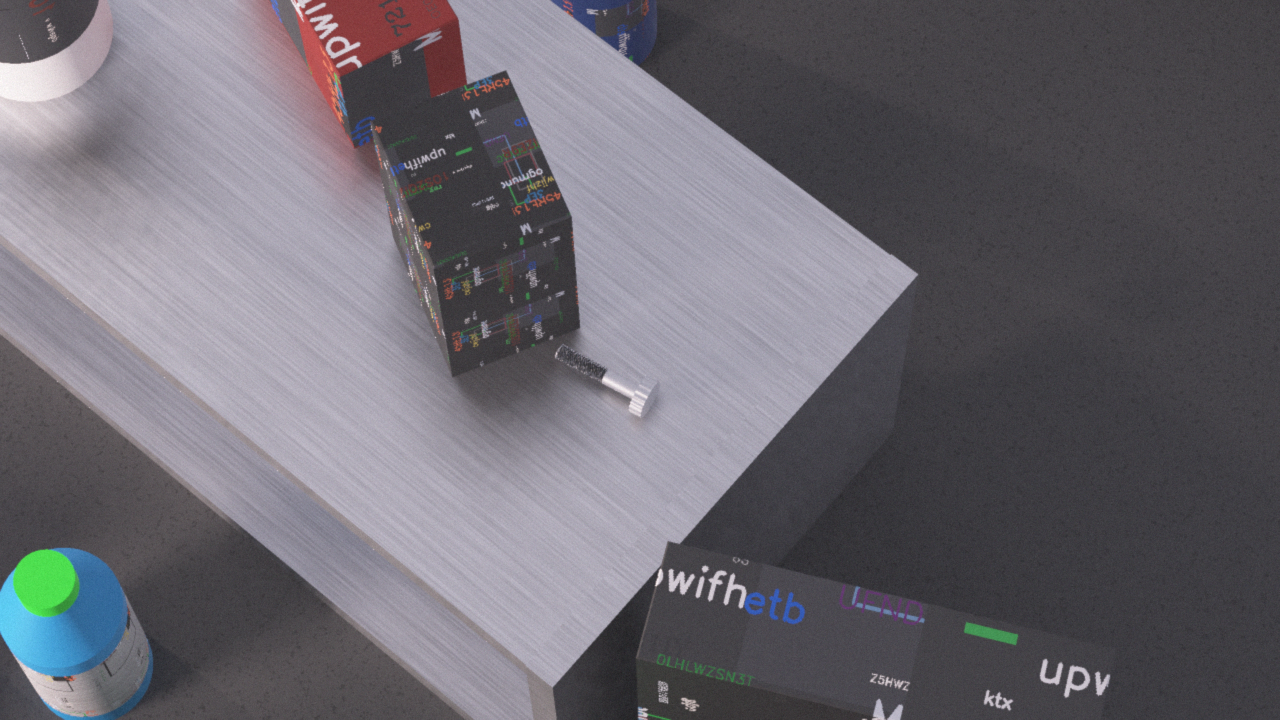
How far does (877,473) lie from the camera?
5.796 feet

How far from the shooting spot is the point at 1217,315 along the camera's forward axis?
1.798 metres

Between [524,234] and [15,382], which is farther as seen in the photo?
[15,382]

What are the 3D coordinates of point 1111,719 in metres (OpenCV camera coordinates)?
(0.244, 0.186, 1.714)

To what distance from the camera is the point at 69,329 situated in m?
1.786

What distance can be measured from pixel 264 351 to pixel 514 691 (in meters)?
0.249

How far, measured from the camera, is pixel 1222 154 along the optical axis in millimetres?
1835

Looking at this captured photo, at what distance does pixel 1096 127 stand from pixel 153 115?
21.24 inches

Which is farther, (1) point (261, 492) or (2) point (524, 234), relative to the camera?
(1) point (261, 492)

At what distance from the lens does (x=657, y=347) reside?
156.8 centimetres

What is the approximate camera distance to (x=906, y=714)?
4.674 ft

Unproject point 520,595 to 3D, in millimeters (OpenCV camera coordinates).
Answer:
(-55, 108, 1523)

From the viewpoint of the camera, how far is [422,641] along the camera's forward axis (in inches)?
67.61

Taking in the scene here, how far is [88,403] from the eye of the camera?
1.778 metres

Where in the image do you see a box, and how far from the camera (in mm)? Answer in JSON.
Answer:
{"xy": [479, 222], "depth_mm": 1454}

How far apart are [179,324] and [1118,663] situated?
1.709 feet

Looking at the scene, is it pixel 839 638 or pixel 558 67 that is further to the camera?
pixel 558 67

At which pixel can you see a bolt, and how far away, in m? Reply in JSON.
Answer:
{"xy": [614, 380], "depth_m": 1.548}

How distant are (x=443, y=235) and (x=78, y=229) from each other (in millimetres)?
234
